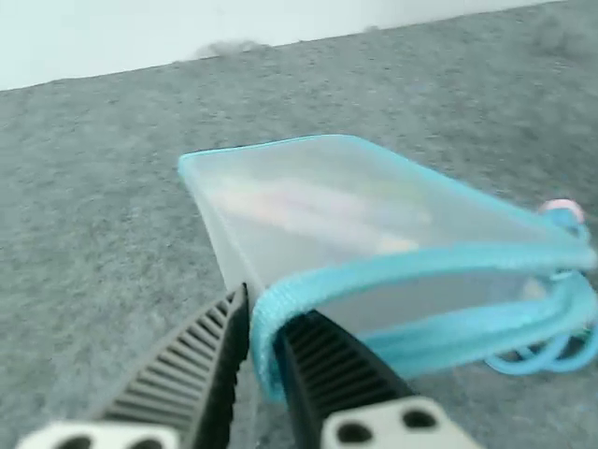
Q: Range to the spot at pixel 376,26? Give it in meters.
A: 0.465 metres
Q: What's the range from the camera to the spot at pixel 32,196? Give it in meters.
A: 0.294 metres
Q: Is the spot at pixel 151,326 less than 0.5 metres from the camera?
A: Yes
Q: i need the depth for the spot at pixel 424,152
Give it in meters.
A: 0.315 metres
Q: Less than 0.2 metres from the camera: is that where the spot at pixel 77,93 is?
A: No
Q: Is the distance from the camera to the spot at pixel 557,422 greater than the distance to the spot at pixel 69,253?
A: No
